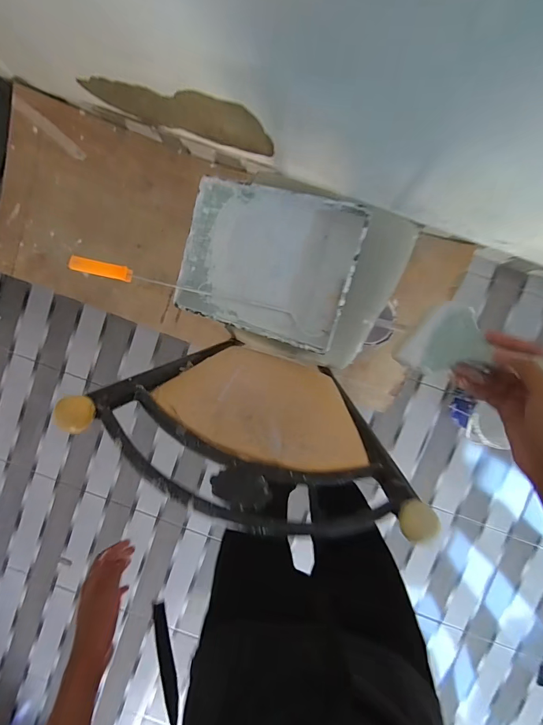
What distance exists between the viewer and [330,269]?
2.592 feet

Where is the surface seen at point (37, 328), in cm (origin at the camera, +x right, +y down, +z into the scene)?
(-88.8, -13.1, 138.9)

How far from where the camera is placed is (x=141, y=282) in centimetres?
130.7

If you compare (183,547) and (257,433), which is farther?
(183,547)

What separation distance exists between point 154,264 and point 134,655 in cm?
158.9

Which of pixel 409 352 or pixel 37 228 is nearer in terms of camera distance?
pixel 409 352

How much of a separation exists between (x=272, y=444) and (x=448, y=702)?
5.963 ft

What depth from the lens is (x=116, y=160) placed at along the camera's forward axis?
1307 mm

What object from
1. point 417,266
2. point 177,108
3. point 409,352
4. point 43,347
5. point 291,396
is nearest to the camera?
point 409,352

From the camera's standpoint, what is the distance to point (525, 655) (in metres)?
1.455

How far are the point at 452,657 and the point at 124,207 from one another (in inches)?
84.97

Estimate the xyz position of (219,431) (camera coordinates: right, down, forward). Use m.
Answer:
(-0.064, 0.084, 0.450)

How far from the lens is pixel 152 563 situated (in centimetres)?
143.6

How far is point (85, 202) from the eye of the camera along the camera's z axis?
1.325 meters

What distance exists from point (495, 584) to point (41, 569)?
5.923 feet

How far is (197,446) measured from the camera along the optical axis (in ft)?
1.423

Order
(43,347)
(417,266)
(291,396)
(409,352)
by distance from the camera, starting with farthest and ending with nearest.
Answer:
(43,347) > (417,266) > (291,396) > (409,352)

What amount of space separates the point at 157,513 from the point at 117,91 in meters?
1.433

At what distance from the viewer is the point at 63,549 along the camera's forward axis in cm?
145.7

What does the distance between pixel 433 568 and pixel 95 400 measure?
4.873ft

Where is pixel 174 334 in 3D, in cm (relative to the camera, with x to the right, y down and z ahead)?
(-35.2, -10.2, 132.9)

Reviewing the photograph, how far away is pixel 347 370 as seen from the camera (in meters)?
1.318

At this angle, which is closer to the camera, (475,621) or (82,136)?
(82,136)
